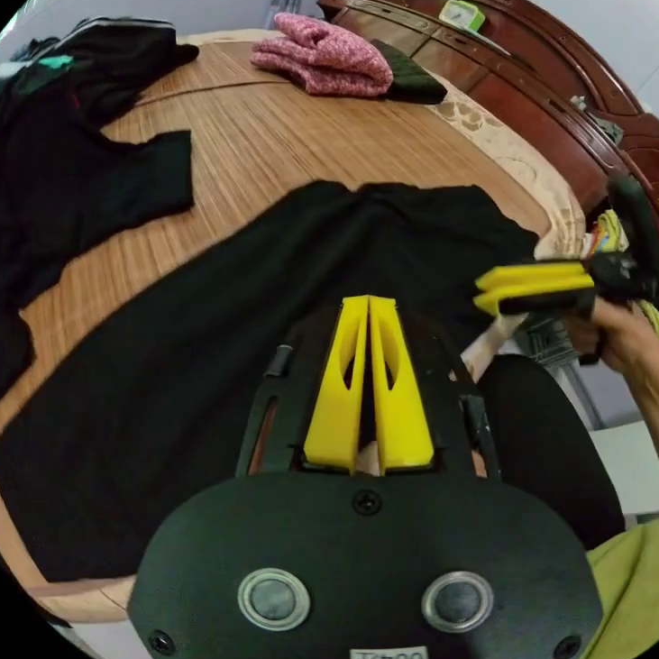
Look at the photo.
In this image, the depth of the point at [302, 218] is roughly 28 cm.
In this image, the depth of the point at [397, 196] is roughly 32 cm.
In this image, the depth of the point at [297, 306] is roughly 24 cm.
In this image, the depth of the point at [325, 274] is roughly 26 cm.
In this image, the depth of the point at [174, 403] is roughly 19 cm.
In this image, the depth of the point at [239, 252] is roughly 25 cm.
